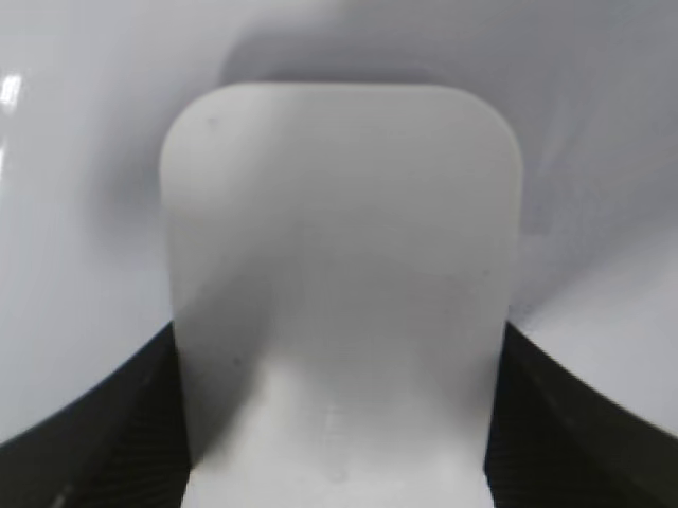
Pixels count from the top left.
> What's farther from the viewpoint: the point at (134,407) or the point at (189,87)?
Probably the point at (189,87).
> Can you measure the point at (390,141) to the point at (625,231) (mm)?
Close to 82 millimeters.
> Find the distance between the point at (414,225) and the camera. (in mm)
The point at (414,225) sits about 95 millimeters away.
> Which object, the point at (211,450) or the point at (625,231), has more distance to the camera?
I'd go with the point at (625,231).
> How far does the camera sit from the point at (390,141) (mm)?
Around 91 millimeters.
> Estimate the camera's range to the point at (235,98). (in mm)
That's 92 millimeters.
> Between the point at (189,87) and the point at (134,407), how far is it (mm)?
About 70 millimeters.
